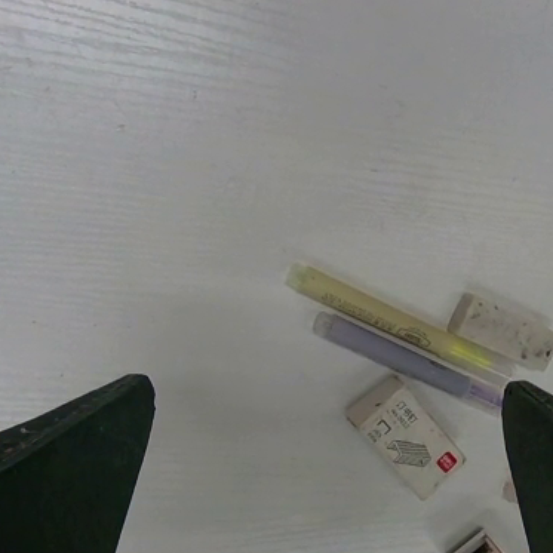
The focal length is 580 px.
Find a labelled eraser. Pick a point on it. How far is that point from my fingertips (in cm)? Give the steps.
Where the fingertips would meet: pixel (324, 389), depth ≈ 14.9 cm
Labelled eraser: pixel (485, 322), depth ≈ 26.8 cm
Ahead = object depth - fingertip depth = 26.8 - 14.9 = 11.9 cm
Right of the fingertips ≈ 7.0 cm
Down from the fingertips ≈ -1.7 cm
Straight-line distance = √(ahead² + right² + down²) = √(11.9² + 7.0² + (-1.7)²) = 13.9 cm
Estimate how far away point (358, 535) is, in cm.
28.7
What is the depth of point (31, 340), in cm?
22.6
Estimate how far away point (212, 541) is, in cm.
26.6
